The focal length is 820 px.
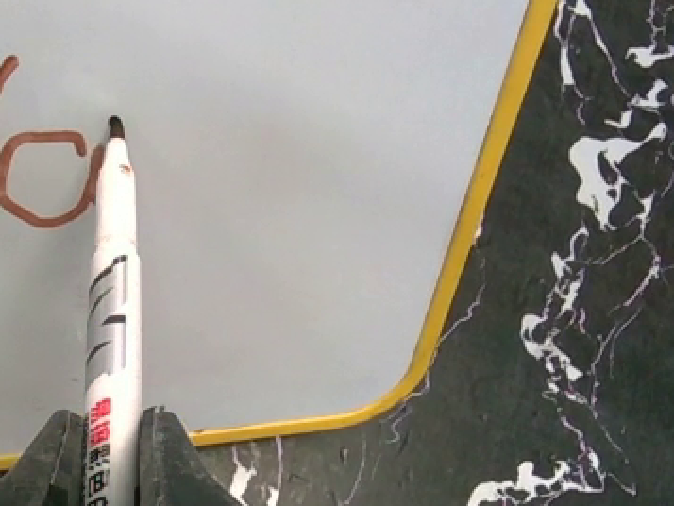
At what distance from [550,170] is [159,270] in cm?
20.5

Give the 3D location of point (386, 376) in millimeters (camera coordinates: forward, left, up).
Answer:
(259, -14, -38)

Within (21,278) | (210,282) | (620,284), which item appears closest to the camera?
(21,278)

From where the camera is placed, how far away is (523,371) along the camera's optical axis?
0.329 meters

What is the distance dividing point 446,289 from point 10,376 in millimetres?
124

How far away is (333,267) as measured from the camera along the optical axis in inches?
8.81

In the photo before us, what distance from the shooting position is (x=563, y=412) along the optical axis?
0.330 meters

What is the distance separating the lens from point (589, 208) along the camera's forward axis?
361 mm

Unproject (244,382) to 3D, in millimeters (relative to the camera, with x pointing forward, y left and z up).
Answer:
(239, 27, -38)

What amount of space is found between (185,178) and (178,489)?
103mm

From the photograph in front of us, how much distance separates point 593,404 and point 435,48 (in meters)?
0.191

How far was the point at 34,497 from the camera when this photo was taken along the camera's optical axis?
3.69 inches

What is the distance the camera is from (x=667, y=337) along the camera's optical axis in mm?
356

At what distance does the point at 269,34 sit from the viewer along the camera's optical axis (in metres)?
0.176

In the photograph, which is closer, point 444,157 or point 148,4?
point 148,4

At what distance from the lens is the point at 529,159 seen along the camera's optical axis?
0.358 meters

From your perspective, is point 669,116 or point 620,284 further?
point 669,116

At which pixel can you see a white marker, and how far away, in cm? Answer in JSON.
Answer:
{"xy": [110, 325], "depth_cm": 14.1}
